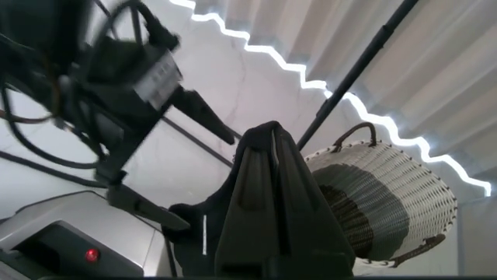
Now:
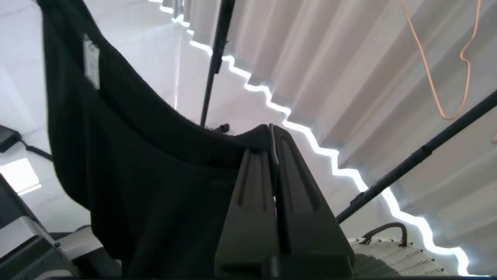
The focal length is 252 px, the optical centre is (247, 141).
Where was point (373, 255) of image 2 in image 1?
[345, 162]
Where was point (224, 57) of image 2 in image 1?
out of view
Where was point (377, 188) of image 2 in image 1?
[341, 90]
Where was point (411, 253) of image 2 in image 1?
[381, 151]
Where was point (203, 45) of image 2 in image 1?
out of view
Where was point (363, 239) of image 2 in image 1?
[334, 147]
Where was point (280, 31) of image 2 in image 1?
out of view
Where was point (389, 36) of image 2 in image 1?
out of view
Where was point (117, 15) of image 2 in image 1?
out of view
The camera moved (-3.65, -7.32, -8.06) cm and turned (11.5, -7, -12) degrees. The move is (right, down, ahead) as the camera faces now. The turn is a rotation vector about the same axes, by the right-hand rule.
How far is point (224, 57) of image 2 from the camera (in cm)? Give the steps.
Match in image 1: out of view, so can't triangulate
Depth ≈ 181.4 cm
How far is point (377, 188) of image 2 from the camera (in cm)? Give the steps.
Match in image 1: (341, 90)
Lens distortion: small
Without the rotation = (341, 90) rotated by (-11.5, 7, 12) degrees = (380, 164)
Shift in y = 164 - 188 = -24 px
Pixels from centre = 164 - 141 = 23 px
Depth = (focal length × move down - pixels from centre × move ahead) / shift = (252 × (-7.32) - 23 × (-8.06)) / (-24) = (-1844.64 - (-185.38)) / (-24) = -1659.26 / (-24) = 69.1 cm
